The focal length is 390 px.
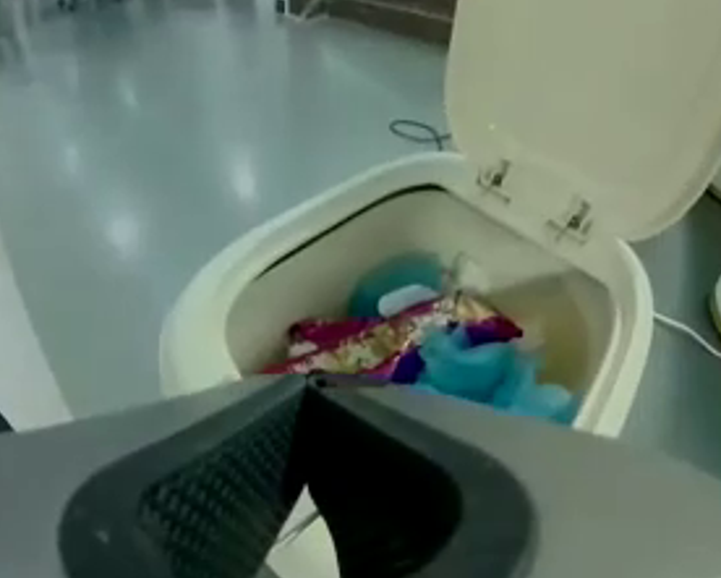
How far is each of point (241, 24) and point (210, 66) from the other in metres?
0.709

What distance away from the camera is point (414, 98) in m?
1.341

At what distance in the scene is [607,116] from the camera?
22.8cm

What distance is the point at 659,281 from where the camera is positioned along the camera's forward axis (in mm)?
859

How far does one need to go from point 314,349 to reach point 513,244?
19.5 centimetres

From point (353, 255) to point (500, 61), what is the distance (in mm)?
192

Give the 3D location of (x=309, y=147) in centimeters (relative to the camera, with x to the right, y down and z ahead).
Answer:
(-14.3, -40.2, 107.3)

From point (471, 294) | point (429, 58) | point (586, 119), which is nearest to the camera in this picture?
point (586, 119)

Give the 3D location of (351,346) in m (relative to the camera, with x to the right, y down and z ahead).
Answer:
(-0.007, 0.044, 0.311)

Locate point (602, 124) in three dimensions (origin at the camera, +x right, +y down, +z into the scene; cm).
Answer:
(16.7, -10.0, 23.3)

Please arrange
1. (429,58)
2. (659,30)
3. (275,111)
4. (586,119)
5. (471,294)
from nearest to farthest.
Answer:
(659,30), (586,119), (471,294), (275,111), (429,58)

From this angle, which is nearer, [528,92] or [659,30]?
[659,30]

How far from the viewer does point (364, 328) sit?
1.066 feet

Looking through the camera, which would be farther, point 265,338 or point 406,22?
point 406,22

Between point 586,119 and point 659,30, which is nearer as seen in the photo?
point 659,30

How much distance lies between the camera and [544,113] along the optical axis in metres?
0.256

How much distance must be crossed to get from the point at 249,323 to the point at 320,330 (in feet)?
0.209

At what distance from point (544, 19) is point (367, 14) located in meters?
2.210

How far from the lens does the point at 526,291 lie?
36.4 cm

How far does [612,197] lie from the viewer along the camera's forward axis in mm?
249

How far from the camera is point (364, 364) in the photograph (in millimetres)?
306

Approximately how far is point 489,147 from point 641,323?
0.167 meters

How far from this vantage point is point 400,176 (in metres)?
0.322
